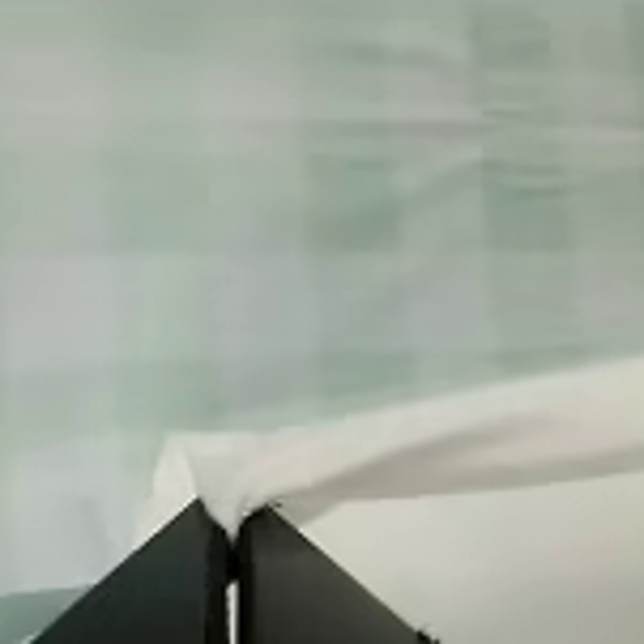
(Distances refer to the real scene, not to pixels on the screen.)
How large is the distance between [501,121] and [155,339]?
171mm

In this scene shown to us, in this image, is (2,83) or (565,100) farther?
(565,100)

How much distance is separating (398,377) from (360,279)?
1.58 inches

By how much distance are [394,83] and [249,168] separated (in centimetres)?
7.2

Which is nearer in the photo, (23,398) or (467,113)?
(23,398)

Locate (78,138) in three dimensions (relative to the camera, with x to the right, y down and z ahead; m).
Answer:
(-0.087, -0.066, 0.367)

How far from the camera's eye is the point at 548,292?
1.379 ft

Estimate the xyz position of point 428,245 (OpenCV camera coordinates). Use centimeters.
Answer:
(4.1, -3.0, 40.6)

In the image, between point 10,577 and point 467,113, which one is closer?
point 10,577

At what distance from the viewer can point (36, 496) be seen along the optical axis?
339 millimetres

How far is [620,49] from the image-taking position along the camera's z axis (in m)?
0.455

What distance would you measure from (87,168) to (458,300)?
15.0 centimetres

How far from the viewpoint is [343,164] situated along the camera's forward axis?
401 millimetres

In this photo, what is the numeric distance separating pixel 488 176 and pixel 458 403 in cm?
9.4

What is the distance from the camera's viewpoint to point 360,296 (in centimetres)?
39.2

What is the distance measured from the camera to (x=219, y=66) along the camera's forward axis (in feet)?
1.282

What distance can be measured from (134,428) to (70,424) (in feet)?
0.073

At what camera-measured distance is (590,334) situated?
0.423 m

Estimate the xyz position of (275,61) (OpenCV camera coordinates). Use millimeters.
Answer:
(-18, -100, 399)

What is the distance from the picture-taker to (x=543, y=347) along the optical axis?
41.5 cm

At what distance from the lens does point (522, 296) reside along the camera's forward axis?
41.6 cm
